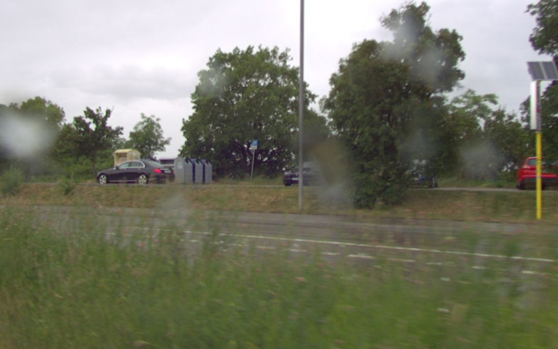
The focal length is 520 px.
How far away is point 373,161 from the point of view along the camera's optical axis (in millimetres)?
17622

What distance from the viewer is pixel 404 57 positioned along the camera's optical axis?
17746 mm

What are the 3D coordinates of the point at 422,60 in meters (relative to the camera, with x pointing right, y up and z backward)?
(4.29, 3.37, -16.27)

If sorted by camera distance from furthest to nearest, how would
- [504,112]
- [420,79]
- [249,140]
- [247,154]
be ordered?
[247,154]
[249,140]
[504,112]
[420,79]

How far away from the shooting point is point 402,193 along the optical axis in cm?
1791

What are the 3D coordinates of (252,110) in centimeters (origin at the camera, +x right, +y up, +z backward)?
(-183, 425, -3550)

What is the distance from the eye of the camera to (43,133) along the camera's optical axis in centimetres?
3689

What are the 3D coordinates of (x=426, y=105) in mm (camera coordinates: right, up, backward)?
(4413, 2032, -16289)

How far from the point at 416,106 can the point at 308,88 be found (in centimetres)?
2212

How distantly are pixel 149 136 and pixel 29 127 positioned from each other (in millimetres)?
8718

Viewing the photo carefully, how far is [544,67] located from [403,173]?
532 cm

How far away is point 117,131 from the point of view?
3434 centimetres

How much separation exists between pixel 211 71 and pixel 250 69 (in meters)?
4.13

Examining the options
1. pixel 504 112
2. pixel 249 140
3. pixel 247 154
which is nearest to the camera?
pixel 504 112

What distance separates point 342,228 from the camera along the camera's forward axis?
3877 mm

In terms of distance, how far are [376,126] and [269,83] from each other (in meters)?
20.7

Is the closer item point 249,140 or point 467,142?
point 467,142

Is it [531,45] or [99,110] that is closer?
[531,45]

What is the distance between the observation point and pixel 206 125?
122ft

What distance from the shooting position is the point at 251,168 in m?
43.1

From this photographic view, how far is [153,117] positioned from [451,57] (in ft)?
95.9

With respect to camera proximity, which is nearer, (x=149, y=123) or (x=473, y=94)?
(x=473, y=94)

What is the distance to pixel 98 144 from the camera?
34085 mm
